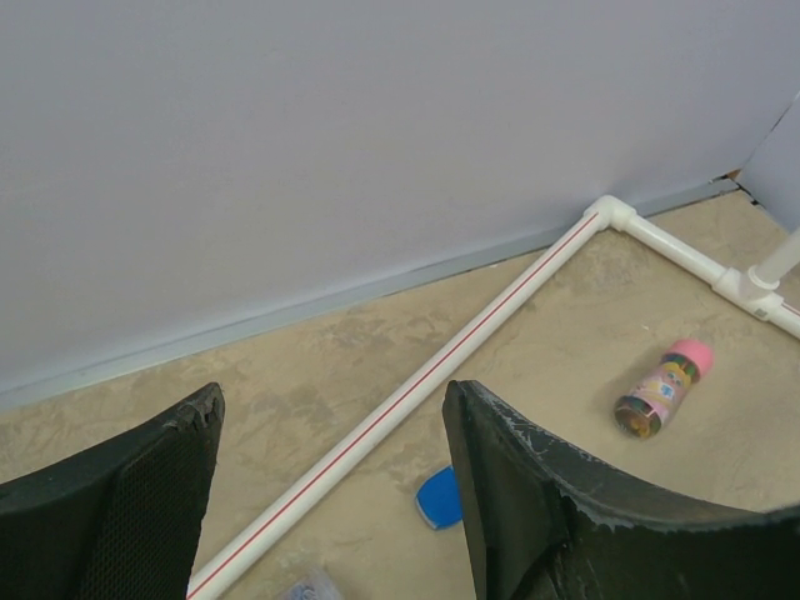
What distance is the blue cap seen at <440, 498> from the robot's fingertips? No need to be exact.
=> 35 cm in a straight line.
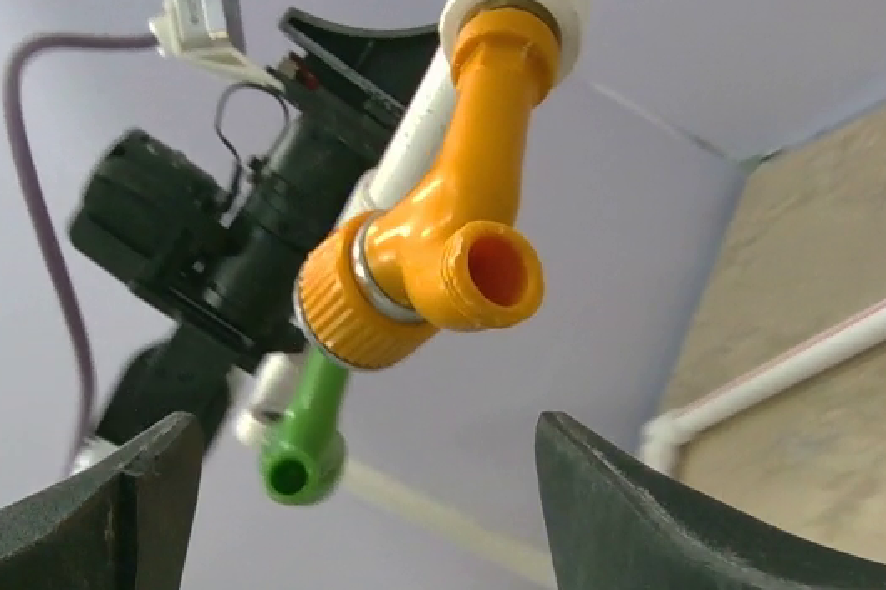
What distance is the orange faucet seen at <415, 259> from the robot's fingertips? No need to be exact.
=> 4 cm in a straight line.
